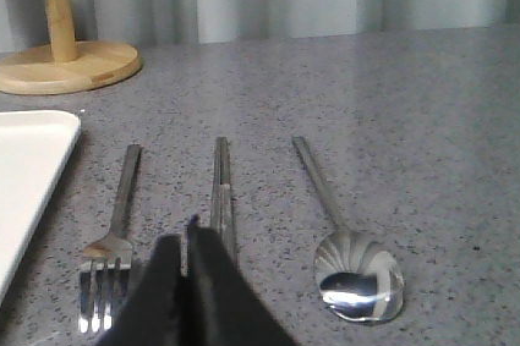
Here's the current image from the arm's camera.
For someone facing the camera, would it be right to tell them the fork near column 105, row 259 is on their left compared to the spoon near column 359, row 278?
no
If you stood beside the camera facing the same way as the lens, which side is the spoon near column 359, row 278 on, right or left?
right
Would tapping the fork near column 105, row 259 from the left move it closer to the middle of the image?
yes
